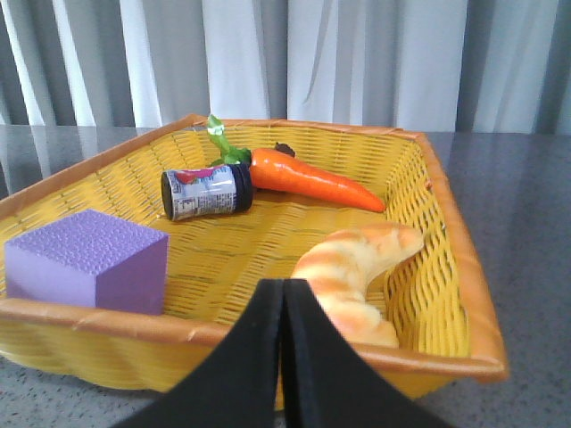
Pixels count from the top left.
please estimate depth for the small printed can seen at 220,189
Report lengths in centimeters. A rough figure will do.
Close to 40 centimeters.

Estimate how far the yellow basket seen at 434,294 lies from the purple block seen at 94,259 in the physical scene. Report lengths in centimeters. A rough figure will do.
18 centimeters or so.

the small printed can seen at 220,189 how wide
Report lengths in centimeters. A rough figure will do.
4 centimeters

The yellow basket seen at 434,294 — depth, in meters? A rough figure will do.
Estimated at 0.24 meters.

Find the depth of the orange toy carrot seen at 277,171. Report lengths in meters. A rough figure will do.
It's roughly 0.43 meters from the lens.

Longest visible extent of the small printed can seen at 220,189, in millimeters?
Approximately 82 millimeters.

